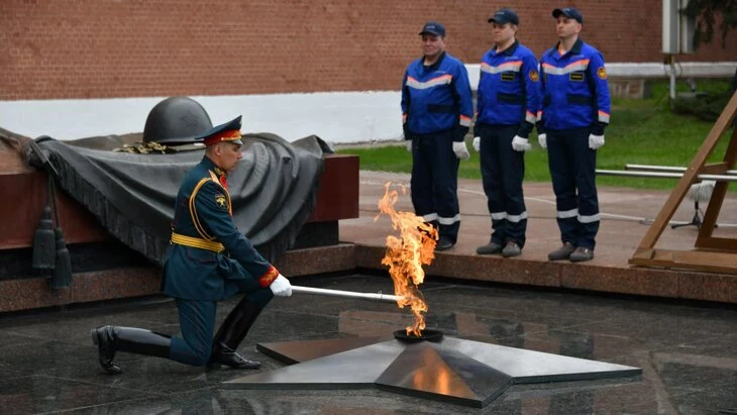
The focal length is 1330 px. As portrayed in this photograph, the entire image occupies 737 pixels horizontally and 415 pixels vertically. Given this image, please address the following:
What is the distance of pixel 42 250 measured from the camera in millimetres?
8992

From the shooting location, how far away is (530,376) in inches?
269

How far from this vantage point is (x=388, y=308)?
954 centimetres

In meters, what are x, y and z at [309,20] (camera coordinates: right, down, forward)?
(-1.04, -3.29, 23.41)

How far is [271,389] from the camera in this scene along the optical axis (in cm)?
677

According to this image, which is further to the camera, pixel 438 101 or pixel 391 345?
pixel 438 101

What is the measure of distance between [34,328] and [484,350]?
324 centimetres

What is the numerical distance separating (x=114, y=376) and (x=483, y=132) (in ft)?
14.2

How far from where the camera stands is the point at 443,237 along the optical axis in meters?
10.9

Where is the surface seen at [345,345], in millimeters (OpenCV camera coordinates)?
(-129, 786, 7543)

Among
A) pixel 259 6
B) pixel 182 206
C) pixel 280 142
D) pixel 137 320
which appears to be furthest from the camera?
pixel 259 6

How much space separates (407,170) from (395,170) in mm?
192

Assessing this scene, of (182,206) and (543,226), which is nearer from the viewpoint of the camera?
(182,206)

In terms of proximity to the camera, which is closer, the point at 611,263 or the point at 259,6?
the point at 611,263

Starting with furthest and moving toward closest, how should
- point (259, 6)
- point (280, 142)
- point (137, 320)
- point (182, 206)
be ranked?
point (259, 6), point (280, 142), point (137, 320), point (182, 206)

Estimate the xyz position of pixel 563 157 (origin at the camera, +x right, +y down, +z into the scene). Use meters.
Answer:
(1.49, -0.39, 10.14)

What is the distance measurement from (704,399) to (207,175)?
2.80m

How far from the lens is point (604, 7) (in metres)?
28.4

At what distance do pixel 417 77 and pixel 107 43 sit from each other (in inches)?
423

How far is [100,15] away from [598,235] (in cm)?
1115

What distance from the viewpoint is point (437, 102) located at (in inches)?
419

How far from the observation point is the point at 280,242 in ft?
34.2

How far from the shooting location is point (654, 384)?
686 cm
